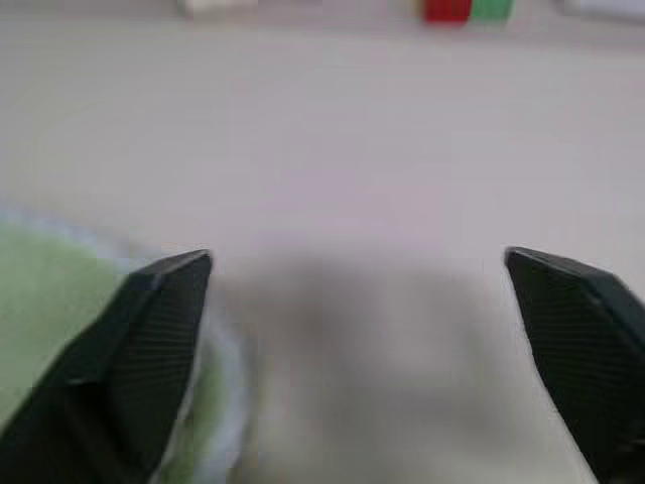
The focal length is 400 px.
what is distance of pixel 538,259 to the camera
I'd say 8.7 cm.
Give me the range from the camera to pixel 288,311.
Somewhere near 13.9 cm.
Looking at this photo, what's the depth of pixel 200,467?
Its depth is about 10.1 cm.
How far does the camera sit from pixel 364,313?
13.7 cm from the camera.
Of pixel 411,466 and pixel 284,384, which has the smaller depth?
pixel 411,466
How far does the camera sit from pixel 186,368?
It's about 8.0 cm away.
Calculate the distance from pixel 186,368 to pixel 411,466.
About 6.2 cm apart.
